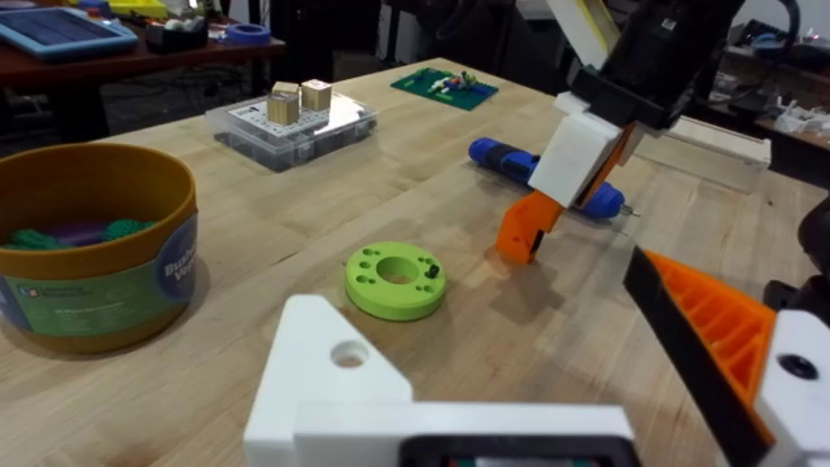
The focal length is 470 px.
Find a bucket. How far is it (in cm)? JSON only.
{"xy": [91, 261], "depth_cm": 27.3}
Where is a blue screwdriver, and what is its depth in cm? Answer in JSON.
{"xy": [503, 158], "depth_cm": 60.4}
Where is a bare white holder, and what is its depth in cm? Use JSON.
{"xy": [331, 378], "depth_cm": 10.1}
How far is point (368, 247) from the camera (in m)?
0.431
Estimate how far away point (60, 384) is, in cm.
30.4
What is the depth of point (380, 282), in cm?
39.6
